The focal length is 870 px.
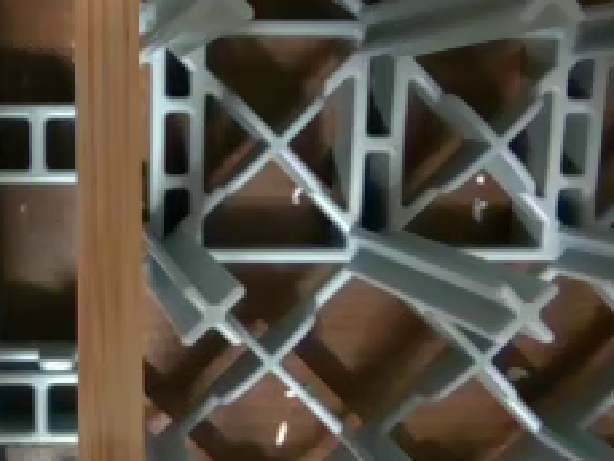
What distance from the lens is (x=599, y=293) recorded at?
25.7 centimetres

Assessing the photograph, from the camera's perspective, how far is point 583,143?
0.240 metres

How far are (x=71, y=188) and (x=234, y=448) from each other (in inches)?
3.38

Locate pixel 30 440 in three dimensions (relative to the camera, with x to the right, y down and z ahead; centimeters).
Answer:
(-7.0, 5.4, 21.2)

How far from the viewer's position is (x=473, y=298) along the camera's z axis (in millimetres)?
167

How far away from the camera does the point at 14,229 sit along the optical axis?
0.213m

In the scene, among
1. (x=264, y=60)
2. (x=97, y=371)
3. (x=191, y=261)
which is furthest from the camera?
(x=264, y=60)

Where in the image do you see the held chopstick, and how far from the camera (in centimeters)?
[103,154], 8.7 centimeters

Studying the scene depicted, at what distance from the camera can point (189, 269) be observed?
0.161 m

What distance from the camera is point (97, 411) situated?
0.283 ft

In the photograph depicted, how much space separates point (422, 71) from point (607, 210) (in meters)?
0.062

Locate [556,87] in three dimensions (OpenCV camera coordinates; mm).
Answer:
(58, -34, 236)

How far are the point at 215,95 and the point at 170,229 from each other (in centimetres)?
3.4

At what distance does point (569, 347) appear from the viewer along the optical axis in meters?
0.263

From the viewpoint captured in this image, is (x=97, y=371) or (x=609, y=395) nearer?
(x=97, y=371)

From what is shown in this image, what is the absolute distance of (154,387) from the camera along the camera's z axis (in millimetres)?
232

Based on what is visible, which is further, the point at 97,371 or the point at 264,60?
the point at 264,60

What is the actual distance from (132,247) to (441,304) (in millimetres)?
96
